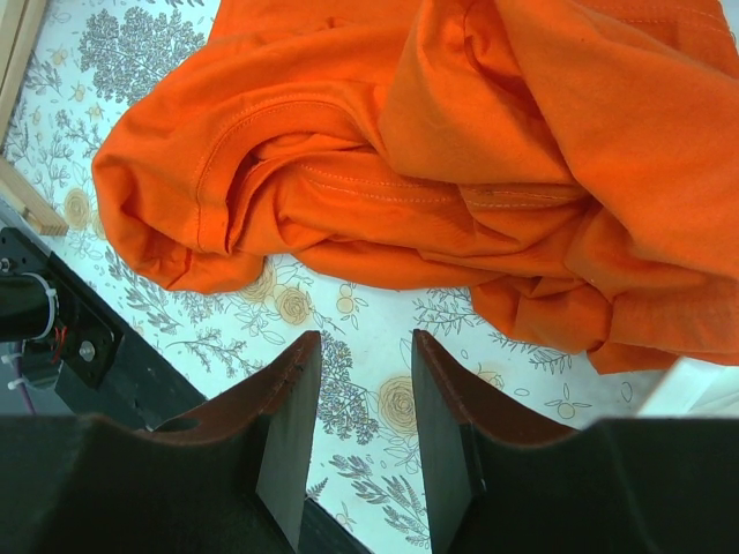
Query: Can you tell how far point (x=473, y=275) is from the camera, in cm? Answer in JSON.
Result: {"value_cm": 24.5}
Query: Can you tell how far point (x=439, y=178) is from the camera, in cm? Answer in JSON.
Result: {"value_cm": 20.7}
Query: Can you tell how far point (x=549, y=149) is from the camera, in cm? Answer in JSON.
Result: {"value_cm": 17.5}
